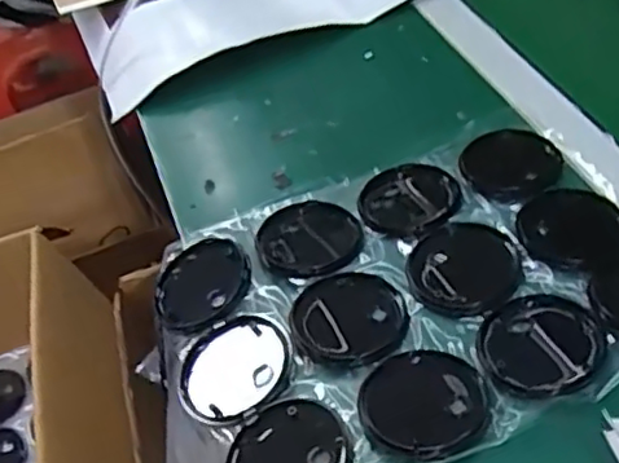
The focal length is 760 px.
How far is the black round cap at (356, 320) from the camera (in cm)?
50.7
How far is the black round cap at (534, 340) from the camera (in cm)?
47.4
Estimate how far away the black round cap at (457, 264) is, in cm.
52.4
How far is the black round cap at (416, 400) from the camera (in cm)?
45.3
